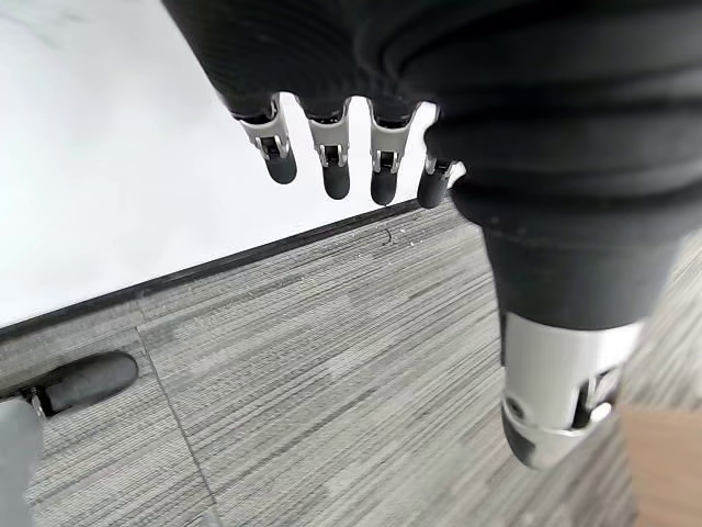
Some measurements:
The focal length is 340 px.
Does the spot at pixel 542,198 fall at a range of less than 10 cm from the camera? Yes.
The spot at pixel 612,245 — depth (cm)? The spot at pixel 612,245 sits about 5.8 cm away.
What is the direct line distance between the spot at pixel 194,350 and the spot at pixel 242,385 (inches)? I'd say 3.9 in.
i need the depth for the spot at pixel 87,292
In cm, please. Close to 44.6 cm.
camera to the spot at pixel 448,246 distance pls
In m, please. Roughly 0.880 m from the viewpoint.
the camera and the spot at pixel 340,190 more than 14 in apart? No.
